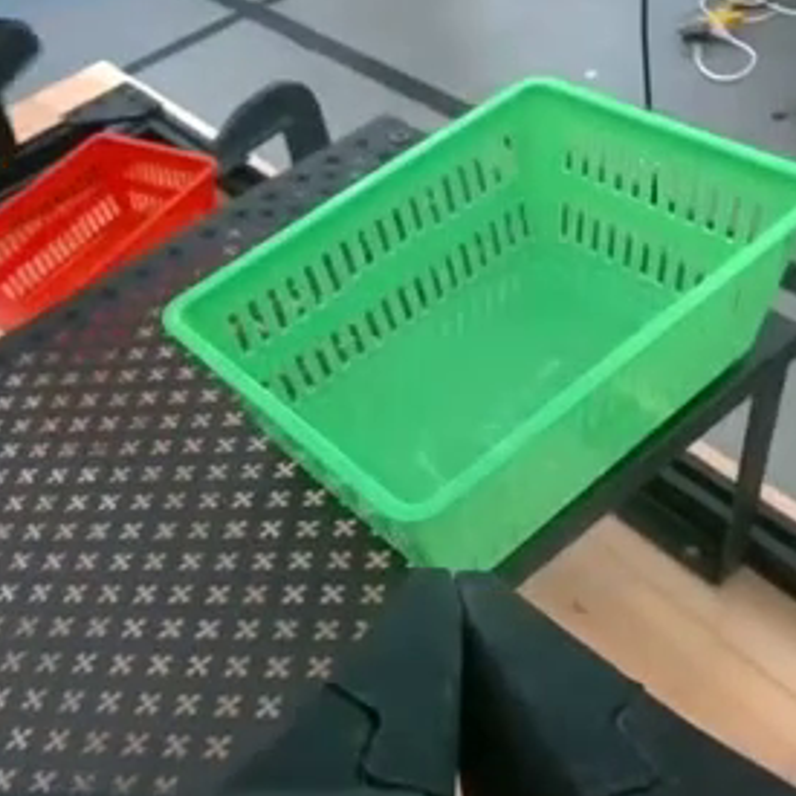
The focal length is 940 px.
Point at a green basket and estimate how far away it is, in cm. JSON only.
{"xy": [464, 334], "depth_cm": 31.4}
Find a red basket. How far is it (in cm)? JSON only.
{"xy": [131, 189], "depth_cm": 63.9}
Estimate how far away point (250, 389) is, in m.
0.24
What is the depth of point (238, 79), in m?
2.61
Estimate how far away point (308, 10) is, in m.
2.83
